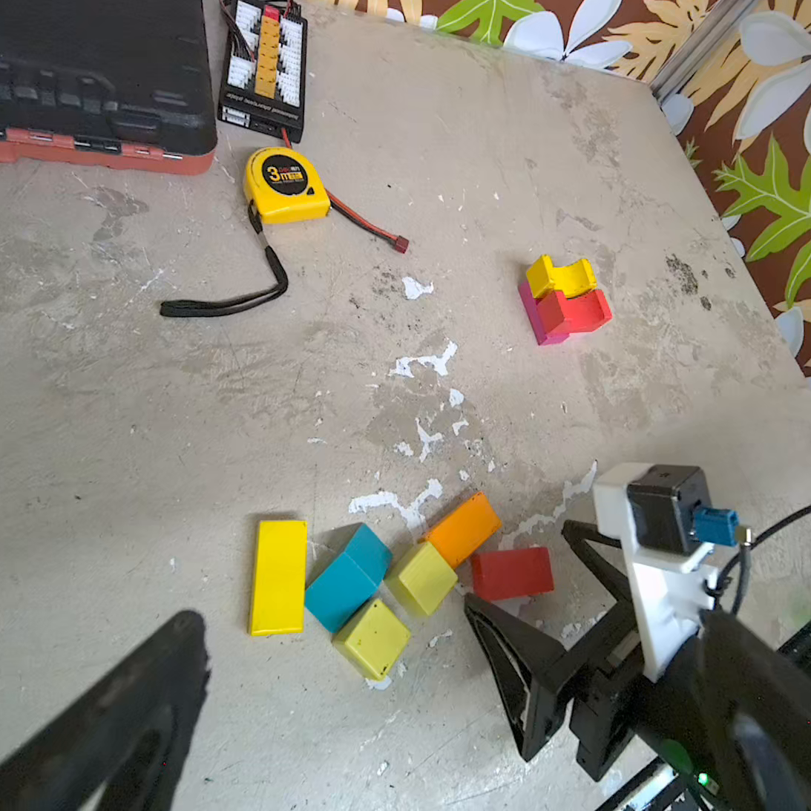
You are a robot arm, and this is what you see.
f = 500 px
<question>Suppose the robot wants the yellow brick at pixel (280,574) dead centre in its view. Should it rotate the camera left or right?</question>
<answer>left</answer>
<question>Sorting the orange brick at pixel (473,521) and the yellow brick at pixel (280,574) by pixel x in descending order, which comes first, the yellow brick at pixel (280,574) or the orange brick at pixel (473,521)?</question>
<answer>the orange brick</answer>
